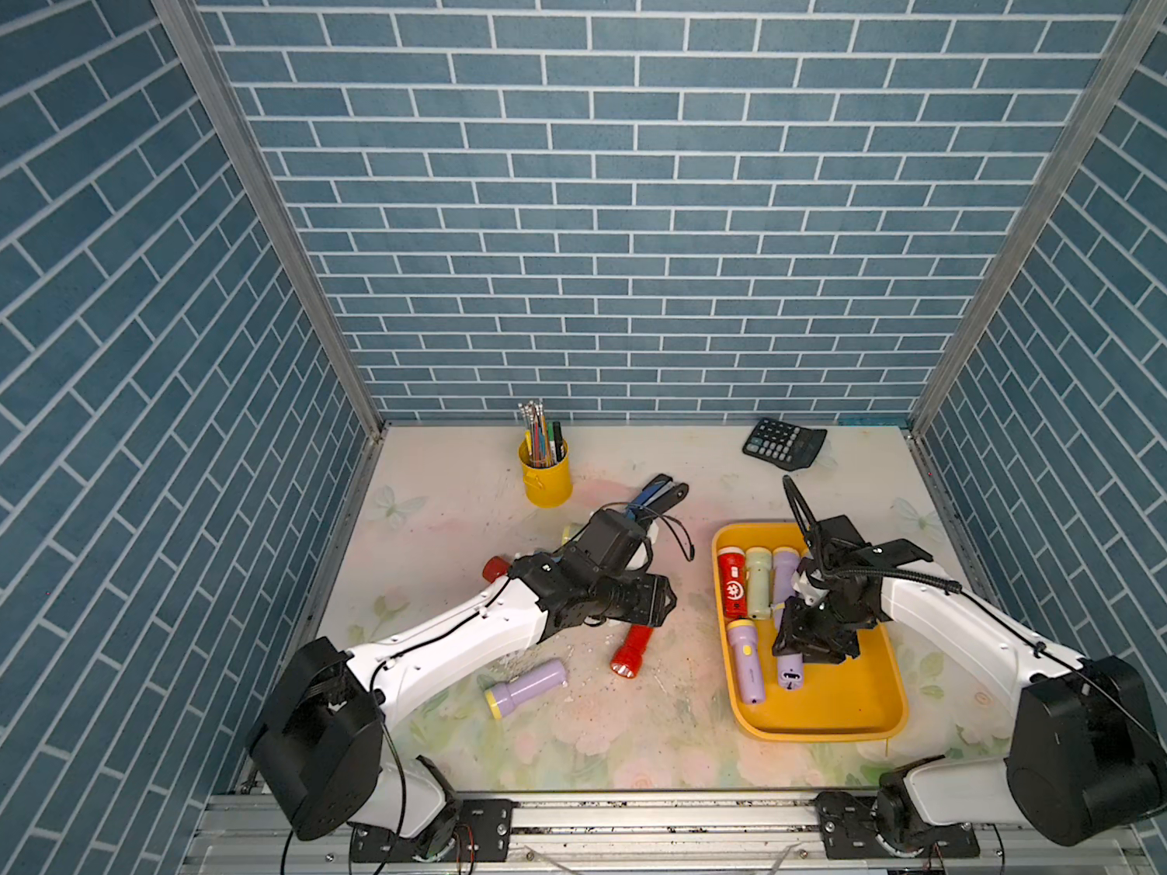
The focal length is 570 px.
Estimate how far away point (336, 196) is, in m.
0.91
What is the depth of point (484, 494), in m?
1.12
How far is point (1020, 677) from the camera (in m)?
0.46
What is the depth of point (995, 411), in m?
1.04
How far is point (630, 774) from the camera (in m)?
0.80
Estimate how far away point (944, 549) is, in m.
1.05
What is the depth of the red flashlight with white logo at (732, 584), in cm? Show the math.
Endpoints: (732, 548), (732, 619)
True size ~ 12.3 cm
Apparent size = 619 - 548 = 71 px
Depth = focal length * true size / apparent size = 570 * 12.3 / 71 = 98.7 cm
